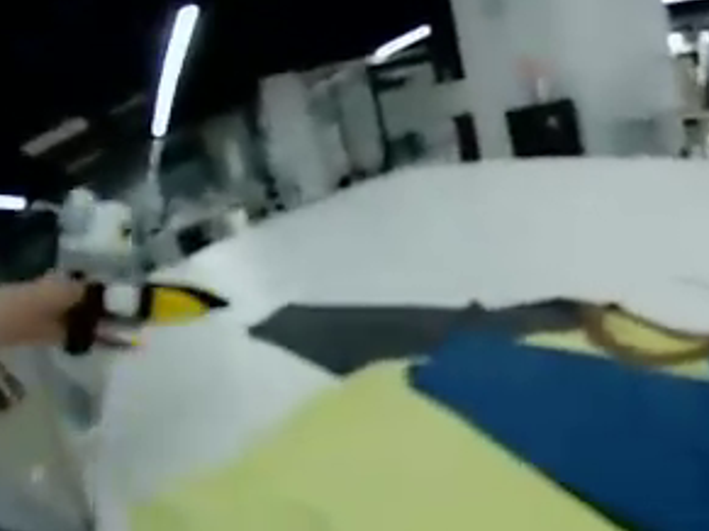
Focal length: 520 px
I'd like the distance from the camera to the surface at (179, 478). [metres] 0.40
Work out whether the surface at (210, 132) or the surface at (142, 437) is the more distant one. surface at (210, 132)
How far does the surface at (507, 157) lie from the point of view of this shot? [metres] 3.02
